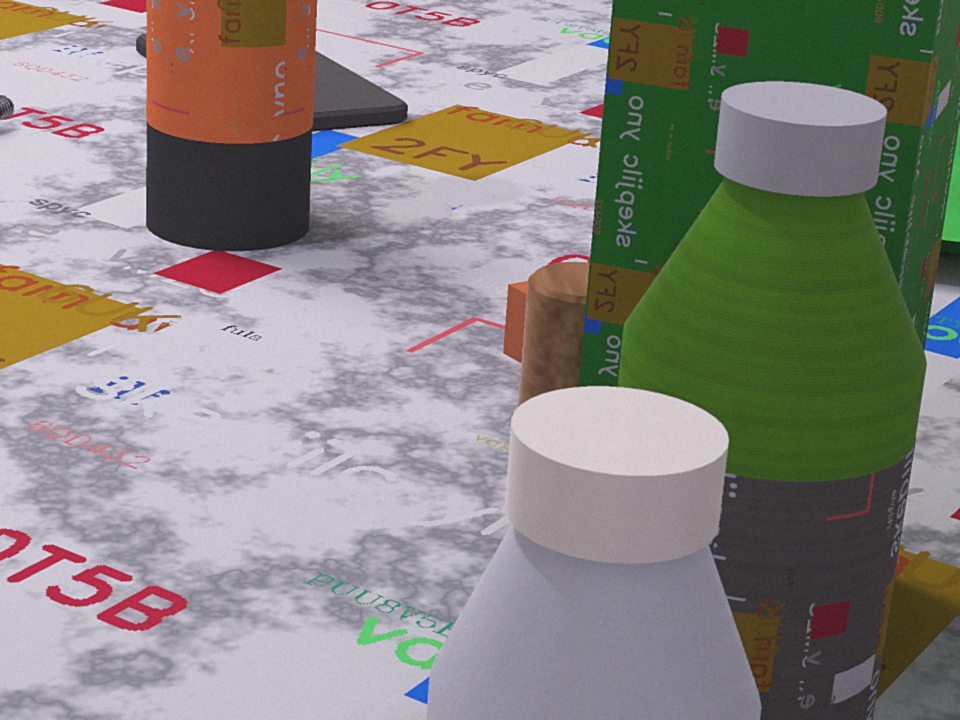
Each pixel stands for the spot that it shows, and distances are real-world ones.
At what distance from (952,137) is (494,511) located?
161 mm

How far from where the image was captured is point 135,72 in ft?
3.194

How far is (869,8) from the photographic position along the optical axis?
43.7 cm

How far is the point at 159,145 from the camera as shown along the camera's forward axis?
74.9 centimetres

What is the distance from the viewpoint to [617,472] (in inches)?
10.92

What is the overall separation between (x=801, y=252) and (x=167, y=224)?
1.365 feet

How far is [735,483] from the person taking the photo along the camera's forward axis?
38.3cm

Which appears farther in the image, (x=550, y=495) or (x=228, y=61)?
(x=228, y=61)

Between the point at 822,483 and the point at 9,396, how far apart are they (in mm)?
313

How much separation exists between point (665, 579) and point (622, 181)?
196 millimetres

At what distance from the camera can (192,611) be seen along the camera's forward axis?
1.674 feet

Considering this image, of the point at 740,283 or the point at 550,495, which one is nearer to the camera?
the point at 550,495

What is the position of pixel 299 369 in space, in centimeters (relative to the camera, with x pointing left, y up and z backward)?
(5.6, -0.3, -65.6)

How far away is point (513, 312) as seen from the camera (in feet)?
2.199

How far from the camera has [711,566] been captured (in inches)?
11.60

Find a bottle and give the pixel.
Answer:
(795, 388)

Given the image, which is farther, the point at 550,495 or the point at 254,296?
the point at 254,296

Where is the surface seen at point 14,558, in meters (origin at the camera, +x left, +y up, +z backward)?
(0.117, -0.050, -0.530)
